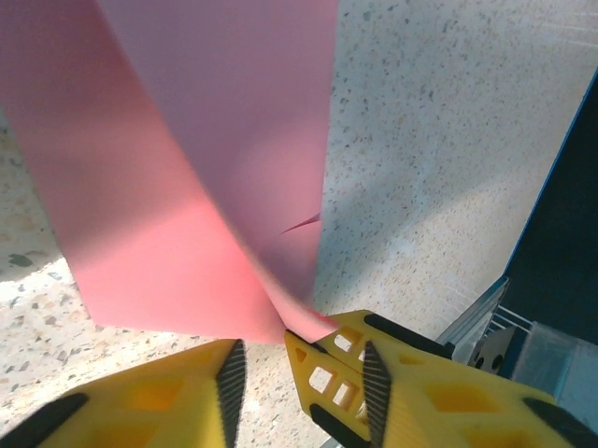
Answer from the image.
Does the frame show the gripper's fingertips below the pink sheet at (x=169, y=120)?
Yes.

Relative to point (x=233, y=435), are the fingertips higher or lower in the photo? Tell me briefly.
The fingertips are higher in the photo.

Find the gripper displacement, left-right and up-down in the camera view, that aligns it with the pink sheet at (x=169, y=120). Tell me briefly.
About 1.5 inches to the left and 2.1 inches up.

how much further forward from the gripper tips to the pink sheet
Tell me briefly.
1.4 inches forward.

